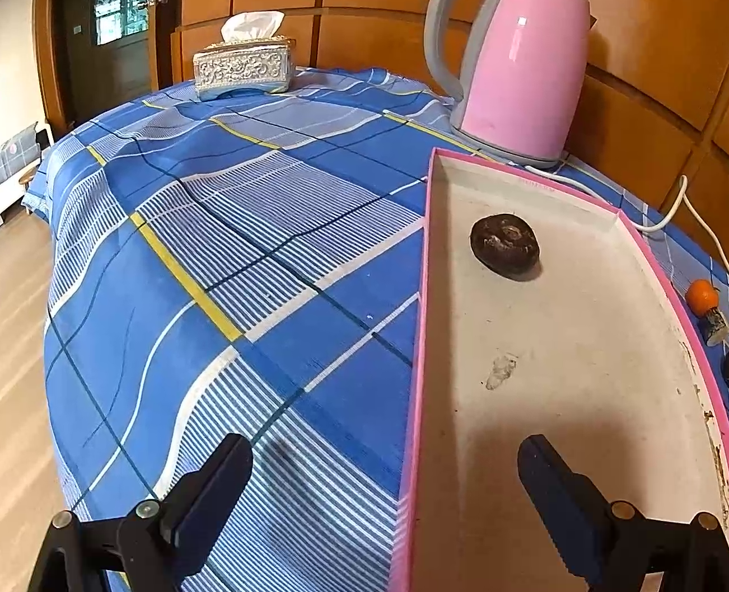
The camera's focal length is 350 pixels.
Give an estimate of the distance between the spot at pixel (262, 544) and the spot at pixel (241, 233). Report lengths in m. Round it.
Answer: About 0.17 m.
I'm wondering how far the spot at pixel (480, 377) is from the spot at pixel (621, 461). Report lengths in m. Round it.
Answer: About 0.09 m.
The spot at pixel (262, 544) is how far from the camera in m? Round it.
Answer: 0.10 m, roughly.
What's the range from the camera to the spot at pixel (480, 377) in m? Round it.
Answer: About 0.15 m.
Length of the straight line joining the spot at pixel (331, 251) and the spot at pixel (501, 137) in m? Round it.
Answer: My estimate is 0.26 m.
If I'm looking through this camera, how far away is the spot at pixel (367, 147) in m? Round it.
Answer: Maybe 0.33 m.
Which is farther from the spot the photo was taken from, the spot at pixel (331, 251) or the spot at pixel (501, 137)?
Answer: The spot at pixel (501, 137), I'd say.
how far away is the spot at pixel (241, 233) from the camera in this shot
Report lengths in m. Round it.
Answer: Maybe 0.21 m.
